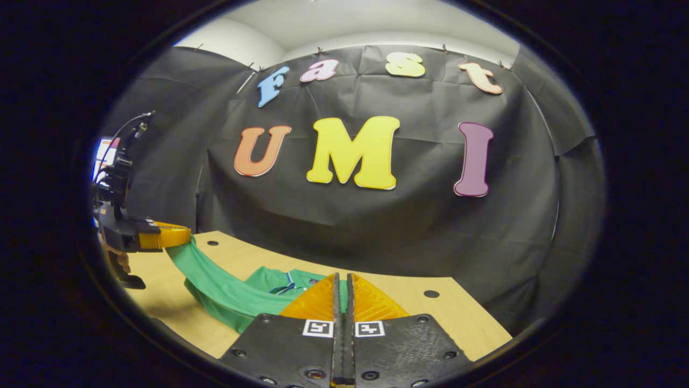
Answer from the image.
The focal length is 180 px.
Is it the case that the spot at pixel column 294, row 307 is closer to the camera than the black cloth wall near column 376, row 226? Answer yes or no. Yes
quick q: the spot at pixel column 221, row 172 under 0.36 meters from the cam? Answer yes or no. No
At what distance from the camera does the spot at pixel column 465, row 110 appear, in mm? Around 477 millimeters
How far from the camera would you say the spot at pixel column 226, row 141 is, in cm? Around 75.6 centimeters
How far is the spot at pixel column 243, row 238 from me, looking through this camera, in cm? Around 75.9 centimeters
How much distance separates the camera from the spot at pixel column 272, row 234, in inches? Around 28.1 inches
